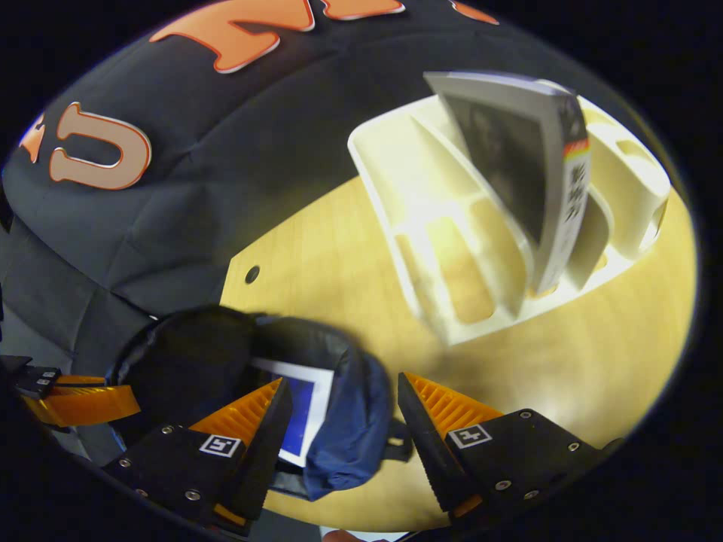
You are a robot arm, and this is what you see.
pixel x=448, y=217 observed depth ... 33.4 centimetres.
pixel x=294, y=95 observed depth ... 29.1 centimetres.
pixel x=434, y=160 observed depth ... 27.4 centimetres.
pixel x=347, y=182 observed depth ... 55.2 centimetres.
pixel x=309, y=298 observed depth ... 39.3 centimetres.
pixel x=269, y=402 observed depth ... 10.5 centimetres.
